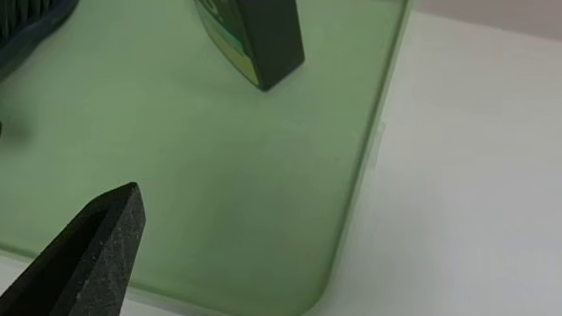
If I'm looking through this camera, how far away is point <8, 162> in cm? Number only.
39.3
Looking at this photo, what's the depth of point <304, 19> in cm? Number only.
40.9
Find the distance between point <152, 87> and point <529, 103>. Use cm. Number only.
23.2
